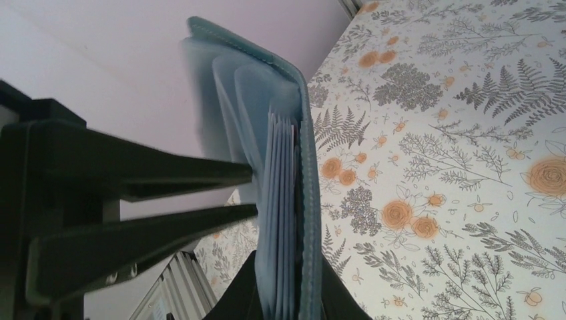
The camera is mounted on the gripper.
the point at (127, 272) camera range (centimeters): 12.7
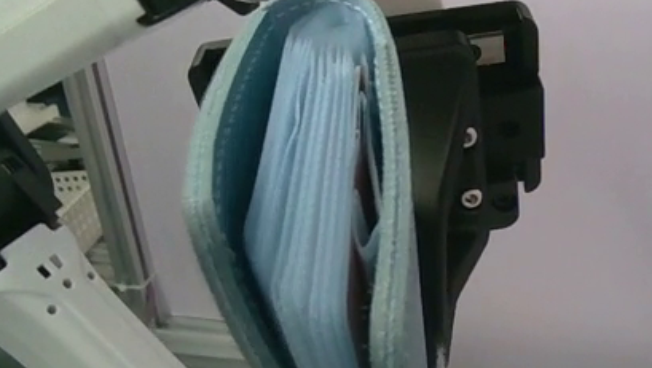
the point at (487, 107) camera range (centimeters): 21.1
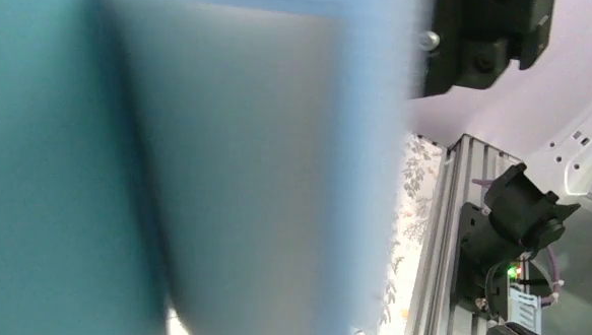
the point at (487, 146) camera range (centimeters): 85.4
